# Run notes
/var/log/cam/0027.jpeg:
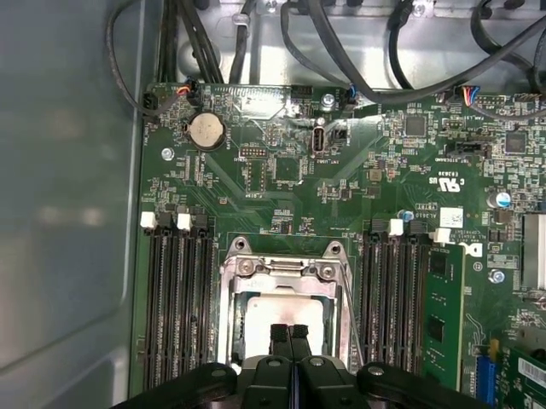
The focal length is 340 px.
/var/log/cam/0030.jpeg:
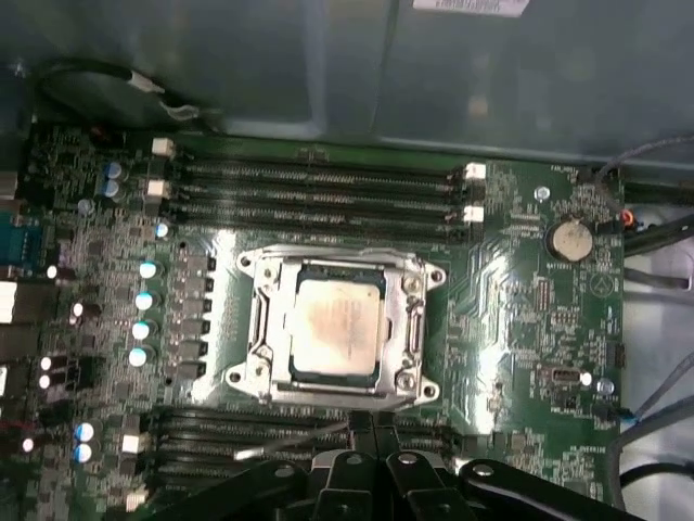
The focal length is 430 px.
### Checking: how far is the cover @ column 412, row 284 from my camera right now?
Depth: 207mm.

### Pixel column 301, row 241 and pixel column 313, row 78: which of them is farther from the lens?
I'd go with pixel column 301, row 241.

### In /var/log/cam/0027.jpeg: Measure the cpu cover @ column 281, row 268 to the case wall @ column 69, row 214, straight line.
Close to 109mm.

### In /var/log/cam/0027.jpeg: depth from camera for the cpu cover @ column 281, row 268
Maybe 193mm.

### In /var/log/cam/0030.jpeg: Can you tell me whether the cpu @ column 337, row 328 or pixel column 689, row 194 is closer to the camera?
The cpu @ column 337, row 328 is closer to the camera.

